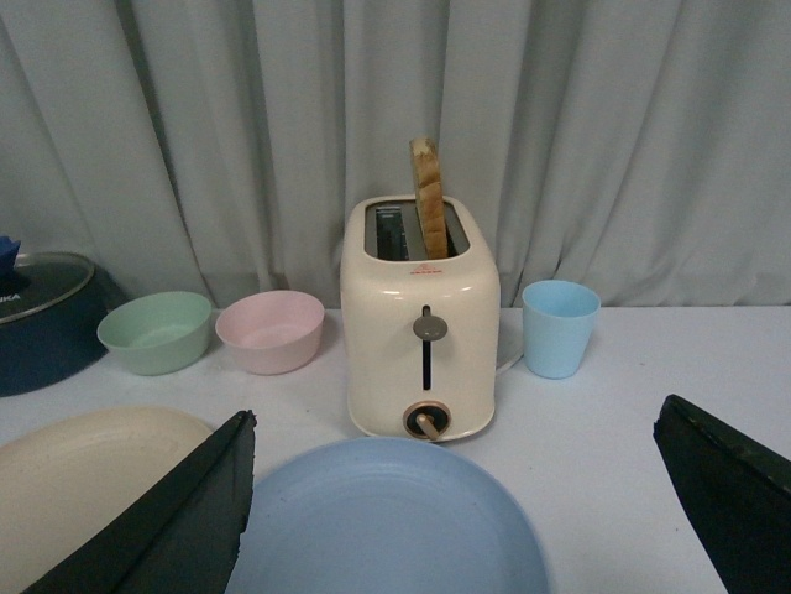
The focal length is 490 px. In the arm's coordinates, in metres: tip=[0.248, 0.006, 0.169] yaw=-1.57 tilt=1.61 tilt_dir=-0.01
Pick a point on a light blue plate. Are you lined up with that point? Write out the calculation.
Light blue plate: at (389, 526)
Spot straight below the gripper: below the picture
Gap right in the picture ~ -0.019 m
Gap up in the picture ~ 0.163 m
Picture right, in the arm's axes = (cos(yaw), sin(yaw)) = (cos(-1.57), sin(-1.57)) = (0.001, -1.000)
Picture up, in the arm's axes = (-sin(yaw), cos(yaw)) = (1.000, 0.001)
Move = gap right * picture right + gap up * picture up = -0.019 * (0.001, -1.000) + 0.163 * (1.000, 0.001) = (0.163, 0.019) m
Target = tip + move = (0.248, 0.006) + (0.163, 0.019) = (0.411, 0.025) m
Length of the move = sqrt(0.163**2 + 0.019**2) = 0.164 m
Lined up (within 0.02 m)? 0.164 >= 0.02, so no
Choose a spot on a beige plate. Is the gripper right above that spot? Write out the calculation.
Beige plate: at (87, 477)
Spot straight below the gripper: below the picture
Gap right in the picture ~ -0.269 m
Gap up in the picture ~ 0.210 m
Picture right, in the arm's axes = (cos(yaw), sin(yaw)) = (cos(-1.57), sin(-1.57)) = (0.001, -1.000)
Picture up, in the arm's axes = (-sin(yaw), cos(yaw)) = (1.000, 0.001)
Move = gap right * picture right + gap up * picture up = -0.269 * (0.001, -1.000) + 0.210 * (1.000, 0.001) = (0.210, 0.269) m
Target = tip + move = (0.248, 0.006) + (0.210, 0.269) = (0.458, 0.275) m
Length of the move = sqrt(0.210**2 + 0.269**2) = 0.341 m
Lined up (within 0.02 m)? 0.341 >= 0.02, so no
